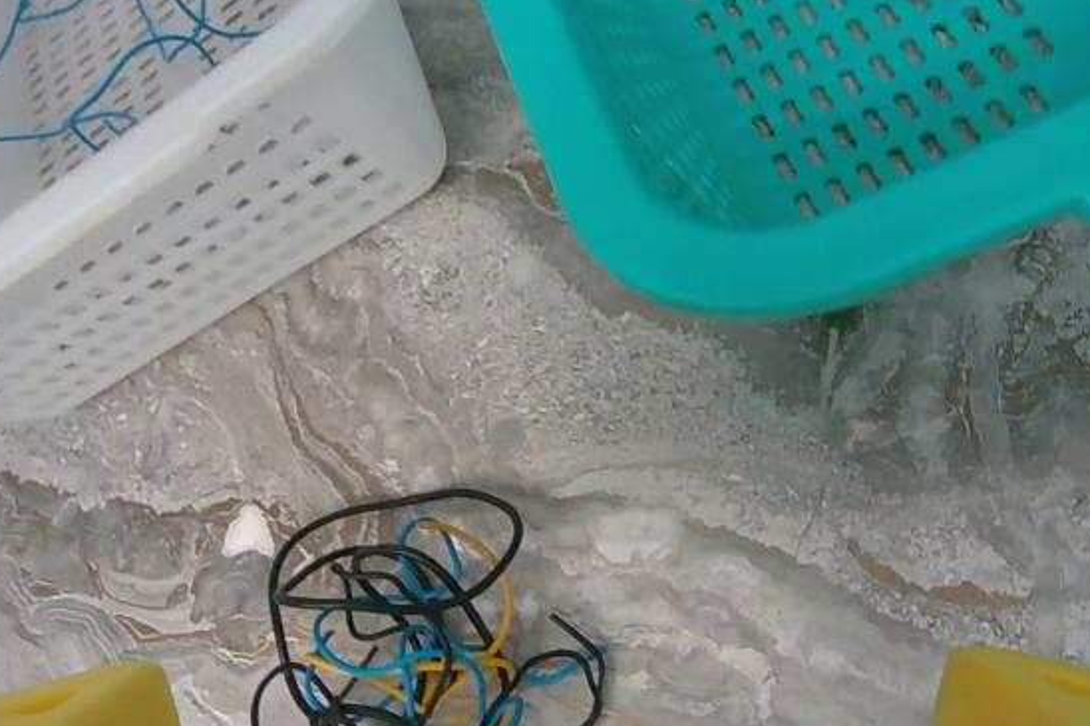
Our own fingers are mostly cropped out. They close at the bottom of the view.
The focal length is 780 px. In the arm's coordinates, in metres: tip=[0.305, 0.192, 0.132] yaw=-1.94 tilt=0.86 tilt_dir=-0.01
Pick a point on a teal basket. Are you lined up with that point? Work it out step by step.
Teal basket: pixel (776, 138)
Going straight down, the gripper lands at: (729, 684)
Gap right in the picture ≈ 0.029 m
Gap up in the picture ≈ 0.150 m
Picture right, in the arm's axes = (cos(yaw), sin(yaw)) = (cos(-1.94), sin(-1.94)) = (-0.361, -0.933)
Picture up, in the arm's axes = (-sin(yaw), cos(yaw)) = (0.933, -0.361)
Move = gap right × picture right + gap up × picture up = 0.029 × (-0.361, -0.933) + 0.150 × (0.933, -0.361) = (0.129, -0.081) m
Target = tip + move = (0.305, 0.192) + (0.129, -0.081) = (0.434, 0.111) m
Length of the move = √(0.129² + (-0.081)²) = 0.152 m
Lined up (within 0.02 m)? 0.152 ≥ 0.02, so no
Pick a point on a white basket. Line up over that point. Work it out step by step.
White basket: pixel (60, 229)
Going straight down, the gripper lands at: (729, 684)
Gap right in the picture ≈ -0.118 m
Gap up in the picture ≈ 0.097 m
Picture right, in the arm's axes = (cos(yaw), sin(yaw)) = (cos(-1.94), sin(-1.94)) = (-0.361, -0.933)
Picture up, in the arm's axes = (-sin(yaw), cos(yaw)) = (0.933, -0.361)
Move = gap right × picture right + gap up × picture up = -0.118 × (-0.361, -0.933) + 0.097 × (0.933, -0.361) = (0.133, 0.075) m
Target = tip + move = (0.305, 0.192) + (0.133, 0.075) = (0.438, 0.267) m
Length of the move = √(0.133² + 0.075²) = 0.153 m
Lined up before the move (within 0.02 m)? 0.153 ≥ 0.02, so no
